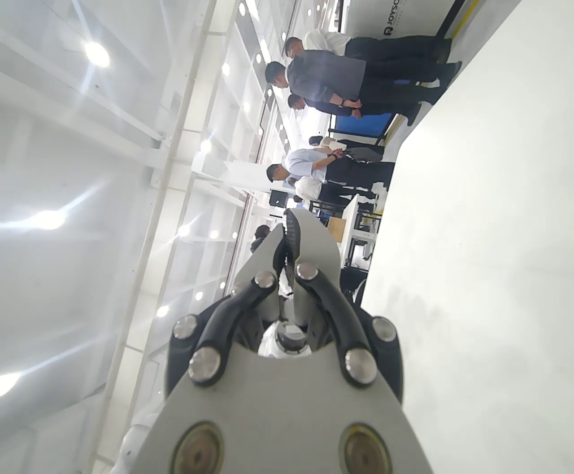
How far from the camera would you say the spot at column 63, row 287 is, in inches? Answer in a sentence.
The spot at column 63, row 287 lies at roughly 82.8 inches from the camera.

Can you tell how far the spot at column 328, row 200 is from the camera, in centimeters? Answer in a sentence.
Seen from the camera, the spot at column 328, row 200 lies at a depth of 277.0 centimeters.

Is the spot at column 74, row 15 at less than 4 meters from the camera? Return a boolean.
True

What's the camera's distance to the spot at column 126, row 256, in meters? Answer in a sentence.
The estimated depth of the spot at column 126, row 256 from the camera is 2.676 meters.

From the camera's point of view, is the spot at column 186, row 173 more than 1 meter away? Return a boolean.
True

